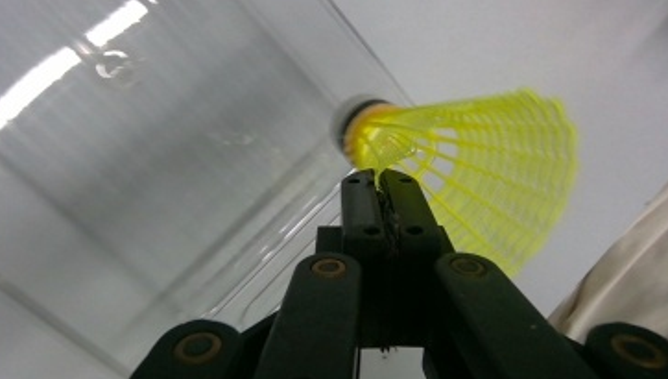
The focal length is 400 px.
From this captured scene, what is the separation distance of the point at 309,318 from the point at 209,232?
175 mm

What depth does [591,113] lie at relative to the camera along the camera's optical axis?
286mm

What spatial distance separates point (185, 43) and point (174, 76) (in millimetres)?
18

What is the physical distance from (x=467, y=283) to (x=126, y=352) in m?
0.216

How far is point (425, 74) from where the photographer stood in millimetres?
249

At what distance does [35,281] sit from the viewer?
8.00 inches

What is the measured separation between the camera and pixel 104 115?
0.667 ft

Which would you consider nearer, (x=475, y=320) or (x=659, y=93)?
(x=475, y=320)

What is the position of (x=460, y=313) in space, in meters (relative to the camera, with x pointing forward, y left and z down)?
(0.064, -0.020, 0.020)

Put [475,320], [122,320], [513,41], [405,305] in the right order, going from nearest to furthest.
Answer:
[475,320], [405,305], [122,320], [513,41]

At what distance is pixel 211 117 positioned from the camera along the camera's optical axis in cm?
21.7

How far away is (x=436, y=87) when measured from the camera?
0.252 meters

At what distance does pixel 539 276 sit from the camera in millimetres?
290

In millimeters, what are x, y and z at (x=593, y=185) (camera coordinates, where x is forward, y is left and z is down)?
(293, -192, -3)

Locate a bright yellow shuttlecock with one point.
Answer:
(473,167)

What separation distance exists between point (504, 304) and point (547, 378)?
16mm

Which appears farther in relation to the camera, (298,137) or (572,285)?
(572,285)

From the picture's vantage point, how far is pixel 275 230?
234mm
